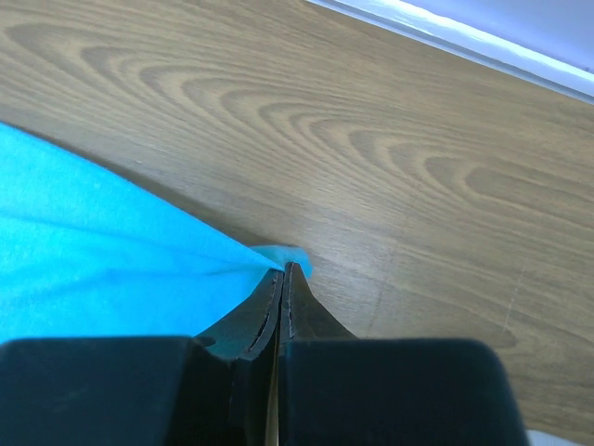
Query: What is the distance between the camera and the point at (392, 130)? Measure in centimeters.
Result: 18.9 cm
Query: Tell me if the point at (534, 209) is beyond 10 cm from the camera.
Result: yes
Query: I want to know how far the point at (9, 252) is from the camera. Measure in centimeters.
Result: 16.6 cm
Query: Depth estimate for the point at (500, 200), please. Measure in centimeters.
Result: 19.2 cm
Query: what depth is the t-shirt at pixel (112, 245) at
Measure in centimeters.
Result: 16.8 cm
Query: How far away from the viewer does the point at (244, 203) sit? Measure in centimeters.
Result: 18.2 cm
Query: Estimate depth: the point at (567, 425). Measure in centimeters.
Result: 18.9 cm
